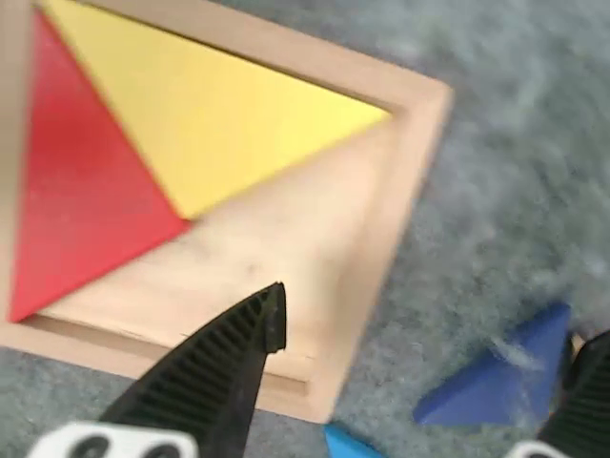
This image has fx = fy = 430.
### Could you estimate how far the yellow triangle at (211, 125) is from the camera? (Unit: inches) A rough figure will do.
5in

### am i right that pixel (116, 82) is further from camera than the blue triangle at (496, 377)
no

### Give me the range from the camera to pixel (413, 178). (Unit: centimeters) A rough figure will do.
13cm

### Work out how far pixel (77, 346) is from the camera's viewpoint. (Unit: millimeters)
151mm

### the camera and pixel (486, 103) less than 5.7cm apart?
no

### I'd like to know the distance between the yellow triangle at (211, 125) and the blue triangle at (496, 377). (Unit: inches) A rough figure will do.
5in

